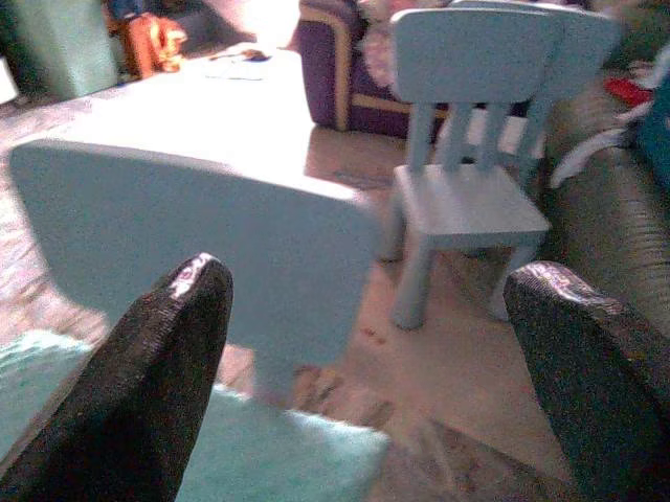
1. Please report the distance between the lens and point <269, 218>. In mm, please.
Point <269, 218> lies at roughly 363 mm from the camera.
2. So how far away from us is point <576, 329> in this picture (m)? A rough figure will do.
Looking through the camera, point <576, 329> is about 0.08 m away.
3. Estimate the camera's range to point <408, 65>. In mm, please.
The depth of point <408, 65> is 930 mm.
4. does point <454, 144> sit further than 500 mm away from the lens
Yes.
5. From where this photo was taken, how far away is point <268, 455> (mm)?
Relative to the camera, point <268, 455> sits at a depth of 369 mm.
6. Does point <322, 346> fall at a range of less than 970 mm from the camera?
Yes.
